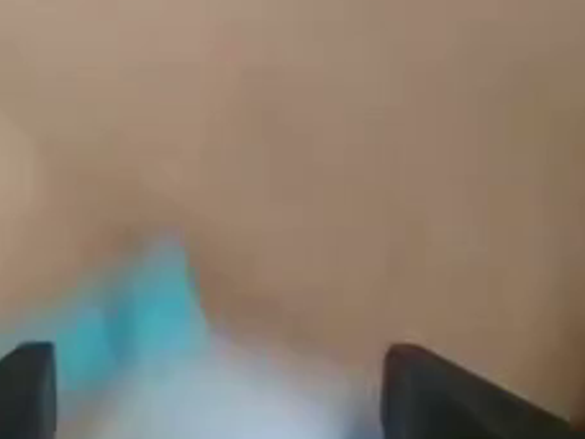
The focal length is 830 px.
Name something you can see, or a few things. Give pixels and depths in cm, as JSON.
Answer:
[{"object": "teal cap", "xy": [150, 309], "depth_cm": 24.1}]

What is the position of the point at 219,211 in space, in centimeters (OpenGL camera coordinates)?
(-2.2, 0.2, -24.8)

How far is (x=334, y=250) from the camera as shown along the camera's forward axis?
0.264 meters

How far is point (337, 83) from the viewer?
256 mm

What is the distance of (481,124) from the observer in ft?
0.907

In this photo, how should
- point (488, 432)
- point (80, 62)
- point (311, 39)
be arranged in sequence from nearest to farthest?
point (488, 432)
point (80, 62)
point (311, 39)

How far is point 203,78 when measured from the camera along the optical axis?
0.787ft

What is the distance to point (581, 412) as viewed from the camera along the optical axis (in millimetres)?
308

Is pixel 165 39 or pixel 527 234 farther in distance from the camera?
pixel 527 234

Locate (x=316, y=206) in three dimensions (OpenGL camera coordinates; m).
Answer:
(0.006, 0.004, -0.259)

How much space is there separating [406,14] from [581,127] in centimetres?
7.3

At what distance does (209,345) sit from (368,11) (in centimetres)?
11.1

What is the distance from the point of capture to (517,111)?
28.0 cm

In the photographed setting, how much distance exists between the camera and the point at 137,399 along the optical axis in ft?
0.805

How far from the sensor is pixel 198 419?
10.06 inches

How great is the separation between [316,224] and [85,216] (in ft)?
0.234

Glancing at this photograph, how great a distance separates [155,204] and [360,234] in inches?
2.62

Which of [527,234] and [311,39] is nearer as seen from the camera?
[311,39]
